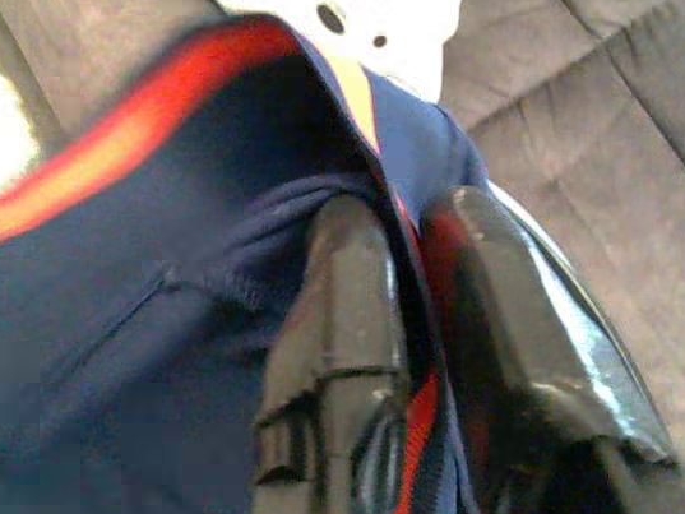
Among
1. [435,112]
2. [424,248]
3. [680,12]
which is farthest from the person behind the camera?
[680,12]

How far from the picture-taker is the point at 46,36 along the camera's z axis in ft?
2.142

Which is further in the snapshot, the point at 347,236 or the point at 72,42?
the point at 72,42

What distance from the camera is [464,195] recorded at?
87mm

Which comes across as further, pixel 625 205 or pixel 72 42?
pixel 625 205

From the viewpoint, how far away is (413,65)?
0.651 meters

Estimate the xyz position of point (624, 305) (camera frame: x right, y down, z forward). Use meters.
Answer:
(0.461, 0.079, 0.860)

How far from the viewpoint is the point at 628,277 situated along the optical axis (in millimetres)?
854

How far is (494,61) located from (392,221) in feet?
2.950

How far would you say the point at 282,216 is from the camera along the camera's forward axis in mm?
96

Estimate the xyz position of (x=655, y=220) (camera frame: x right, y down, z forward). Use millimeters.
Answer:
(502, -60, 840)

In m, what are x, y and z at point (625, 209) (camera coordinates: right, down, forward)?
(0.461, -0.077, 0.849)

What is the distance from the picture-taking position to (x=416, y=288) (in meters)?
0.081

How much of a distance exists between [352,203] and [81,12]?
700 mm

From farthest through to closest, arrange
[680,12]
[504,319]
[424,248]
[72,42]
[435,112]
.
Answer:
[680,12] → [72,42] → [435,112] → [424,248] → [504,319]

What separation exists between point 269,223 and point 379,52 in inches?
23.38

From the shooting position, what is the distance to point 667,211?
0.837 meters

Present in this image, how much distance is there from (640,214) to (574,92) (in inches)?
9.06

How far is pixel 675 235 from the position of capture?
0.834 m

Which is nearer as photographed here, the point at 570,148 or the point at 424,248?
the point at 424,248

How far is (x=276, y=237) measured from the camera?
9.8 cm

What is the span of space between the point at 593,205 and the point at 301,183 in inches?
34.49

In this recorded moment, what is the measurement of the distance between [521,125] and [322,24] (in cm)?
43.1
